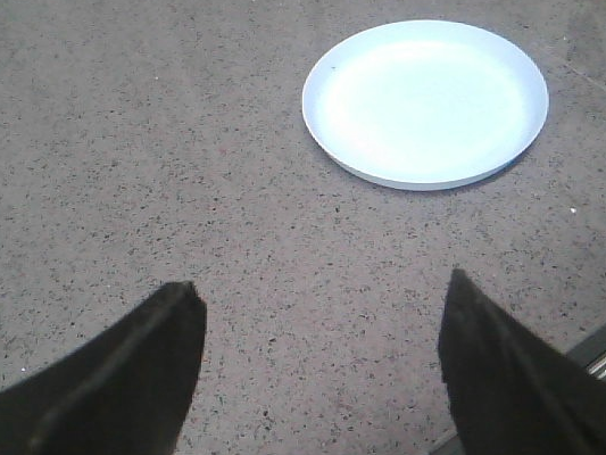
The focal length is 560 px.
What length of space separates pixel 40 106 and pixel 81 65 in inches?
2.25

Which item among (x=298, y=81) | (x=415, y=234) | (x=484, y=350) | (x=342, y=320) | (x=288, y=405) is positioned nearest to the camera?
(x=484, y=350)

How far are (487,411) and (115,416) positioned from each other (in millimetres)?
60

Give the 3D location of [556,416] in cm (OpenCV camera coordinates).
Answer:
(3.4, 2.5, 7.5)

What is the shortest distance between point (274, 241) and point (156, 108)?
178mm

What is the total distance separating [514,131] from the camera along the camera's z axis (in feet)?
1.308

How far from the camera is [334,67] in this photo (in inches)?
17.98

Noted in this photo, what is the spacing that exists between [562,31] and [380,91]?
168mm

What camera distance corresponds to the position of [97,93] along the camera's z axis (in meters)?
0.490

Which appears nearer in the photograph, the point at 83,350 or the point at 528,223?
the point at 83,350

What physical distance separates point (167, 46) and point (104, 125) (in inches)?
4.30

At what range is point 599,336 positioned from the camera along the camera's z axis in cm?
31.5

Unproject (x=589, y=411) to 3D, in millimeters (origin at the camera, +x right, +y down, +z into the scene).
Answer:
(37, 24, 73)

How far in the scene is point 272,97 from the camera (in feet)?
1.504

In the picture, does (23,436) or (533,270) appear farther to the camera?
(533,270)

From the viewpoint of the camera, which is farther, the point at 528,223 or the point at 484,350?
the point at 528,223

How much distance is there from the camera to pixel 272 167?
0.413m

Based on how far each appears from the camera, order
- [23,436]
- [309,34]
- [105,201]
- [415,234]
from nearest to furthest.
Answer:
[23,436] < [415,234] < [105,201] < [309,34]

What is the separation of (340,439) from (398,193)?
166mm

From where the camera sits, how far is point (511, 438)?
0.087m

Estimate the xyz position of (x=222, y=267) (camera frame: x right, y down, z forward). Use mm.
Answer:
(-52, 26, 367)

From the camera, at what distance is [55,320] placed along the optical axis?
0.361m

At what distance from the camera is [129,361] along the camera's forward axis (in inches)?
3.43
